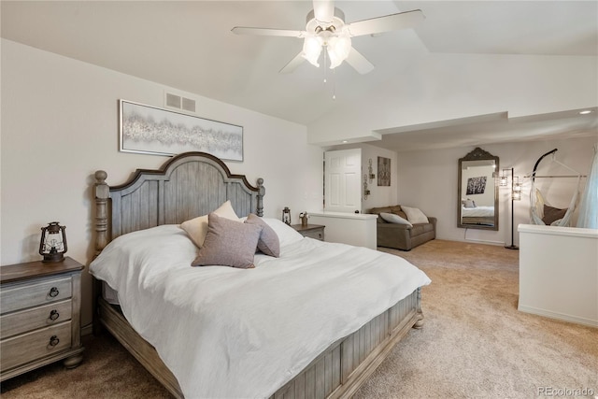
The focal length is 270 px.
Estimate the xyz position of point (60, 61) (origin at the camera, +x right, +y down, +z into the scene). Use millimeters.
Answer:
(-1942, -1125, 2170)

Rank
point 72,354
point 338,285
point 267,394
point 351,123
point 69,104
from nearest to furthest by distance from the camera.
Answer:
point 267,394
point 338,285
point 72,354
point 69,104
point 351,123

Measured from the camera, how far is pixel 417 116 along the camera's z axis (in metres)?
3.38

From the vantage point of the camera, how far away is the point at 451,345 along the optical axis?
6.93 ft

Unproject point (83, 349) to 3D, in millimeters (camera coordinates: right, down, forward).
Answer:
(-1534, 1065, 1899)

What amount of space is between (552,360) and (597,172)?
234cm

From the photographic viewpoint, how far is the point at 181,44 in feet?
7.86

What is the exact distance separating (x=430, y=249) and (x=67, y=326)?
5.66 meters

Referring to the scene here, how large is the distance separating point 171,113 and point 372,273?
99.6 inches

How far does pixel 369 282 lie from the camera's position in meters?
1.69

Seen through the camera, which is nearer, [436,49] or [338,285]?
[338,285]

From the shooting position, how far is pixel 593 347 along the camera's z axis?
2.09 metres

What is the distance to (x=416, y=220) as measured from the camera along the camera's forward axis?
639 cm

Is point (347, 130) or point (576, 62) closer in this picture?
point (576, 62)

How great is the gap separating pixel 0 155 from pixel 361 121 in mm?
3747

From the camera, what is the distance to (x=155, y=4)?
78.7 inches

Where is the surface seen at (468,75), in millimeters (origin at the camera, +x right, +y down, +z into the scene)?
(1919, -1406, 3018)

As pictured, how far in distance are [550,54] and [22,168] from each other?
4.68 meters

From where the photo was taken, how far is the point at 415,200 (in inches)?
283

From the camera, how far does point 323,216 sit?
4.44 meters

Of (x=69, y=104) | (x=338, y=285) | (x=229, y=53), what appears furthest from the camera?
(x=229, y=53)

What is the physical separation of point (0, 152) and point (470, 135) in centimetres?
646
